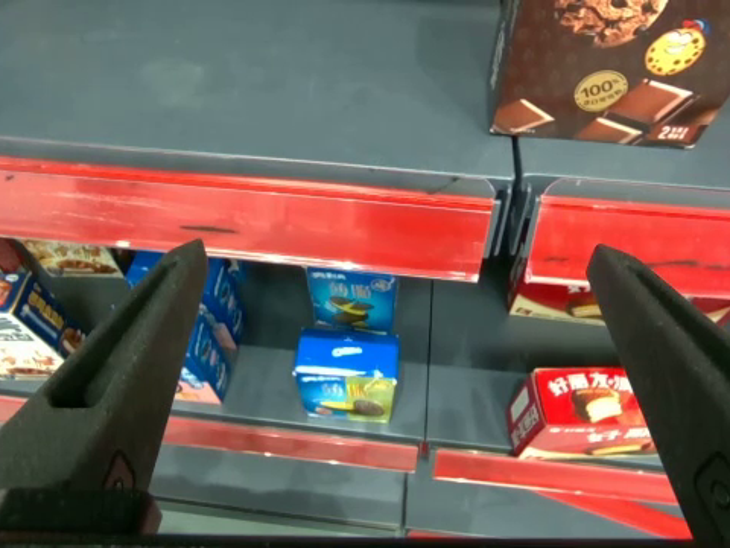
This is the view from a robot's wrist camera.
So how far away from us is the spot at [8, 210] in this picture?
22.6 centimetres
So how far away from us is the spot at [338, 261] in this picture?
22.6 centimetres
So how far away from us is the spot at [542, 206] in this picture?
20.1 centimetres
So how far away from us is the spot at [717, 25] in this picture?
16.6 centimetres
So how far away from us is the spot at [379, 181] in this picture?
20.6 centimetres
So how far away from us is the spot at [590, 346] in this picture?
58.1 centimetres
